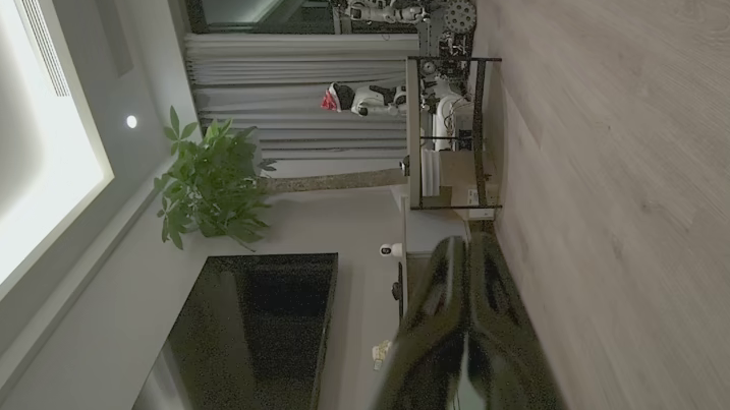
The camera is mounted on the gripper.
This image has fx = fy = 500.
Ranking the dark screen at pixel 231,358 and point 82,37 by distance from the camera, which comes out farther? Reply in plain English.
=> I think point 82,37.
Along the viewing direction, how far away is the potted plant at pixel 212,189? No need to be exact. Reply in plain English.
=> Maybe 4.1 metres.
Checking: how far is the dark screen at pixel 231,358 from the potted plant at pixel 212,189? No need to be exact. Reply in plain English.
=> 1.7 metres or so.
